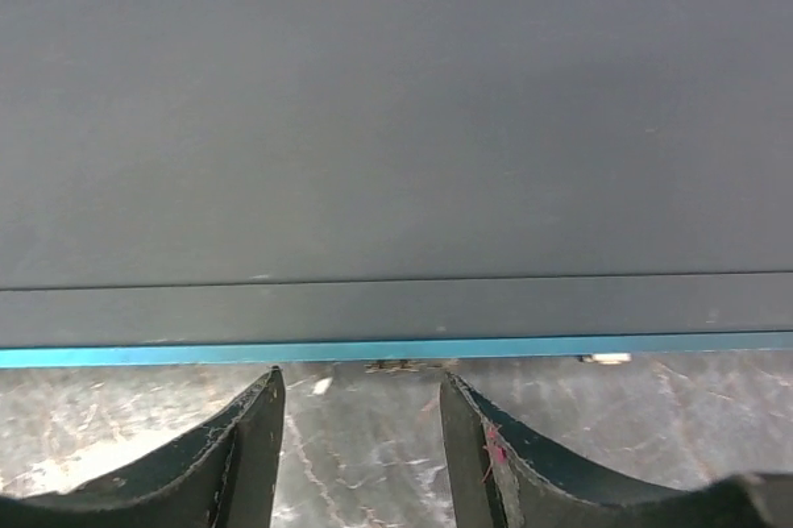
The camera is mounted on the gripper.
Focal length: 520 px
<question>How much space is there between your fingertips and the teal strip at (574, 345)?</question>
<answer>That's about 5.9 centimetres.</answer>
